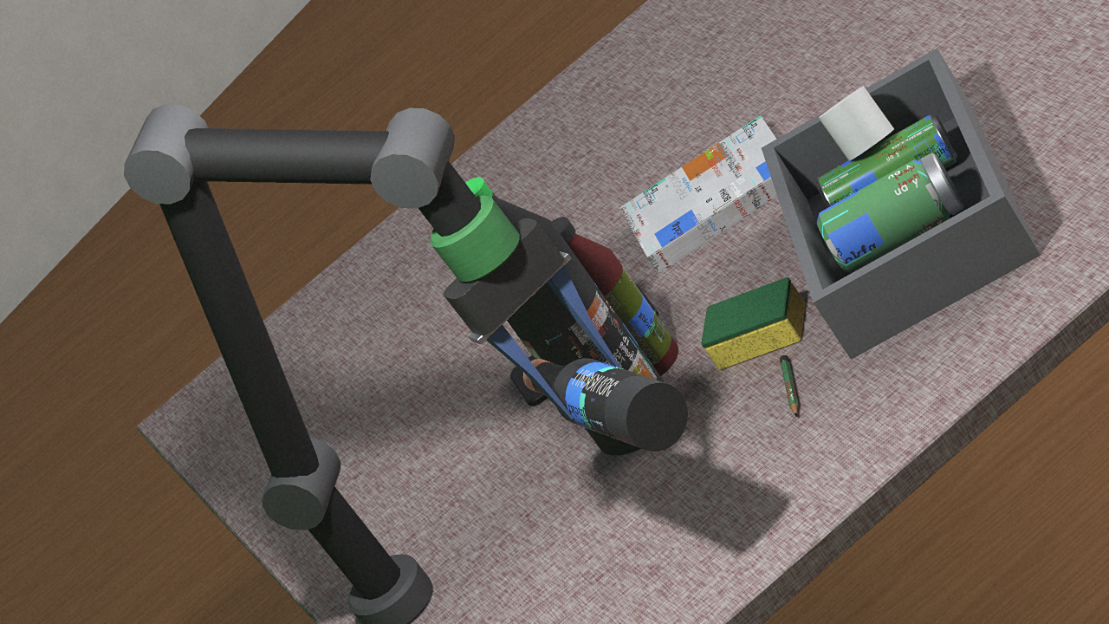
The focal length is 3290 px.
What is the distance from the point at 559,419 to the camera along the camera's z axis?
10.673 ft

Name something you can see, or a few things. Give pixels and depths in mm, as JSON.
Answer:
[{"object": "book", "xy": [703, 197], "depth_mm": 3377}, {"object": "pencil", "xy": [789, 384], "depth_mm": 3072}]

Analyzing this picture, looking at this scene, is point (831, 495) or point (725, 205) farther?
point (725, 205)

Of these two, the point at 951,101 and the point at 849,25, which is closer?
the point at 951,101

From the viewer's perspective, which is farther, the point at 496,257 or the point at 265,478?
the point at 265,478

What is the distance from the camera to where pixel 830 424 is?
118.33 inches

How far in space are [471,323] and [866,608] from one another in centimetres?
130.6

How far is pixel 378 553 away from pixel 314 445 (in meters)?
0.12

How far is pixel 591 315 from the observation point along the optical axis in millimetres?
3071

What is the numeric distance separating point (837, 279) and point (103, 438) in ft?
8.05

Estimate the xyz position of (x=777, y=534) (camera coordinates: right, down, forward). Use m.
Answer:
(0.198, 0.198, 2.925)

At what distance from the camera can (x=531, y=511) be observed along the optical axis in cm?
315.9

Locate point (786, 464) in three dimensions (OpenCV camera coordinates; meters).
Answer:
(0.211, 0.139, 2.995)

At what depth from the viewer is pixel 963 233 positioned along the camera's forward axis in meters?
3.01

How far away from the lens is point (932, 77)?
324.7cm

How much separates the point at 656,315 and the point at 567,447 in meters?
0.16

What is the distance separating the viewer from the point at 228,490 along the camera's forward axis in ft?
11.46

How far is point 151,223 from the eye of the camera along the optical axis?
5904 millimetres
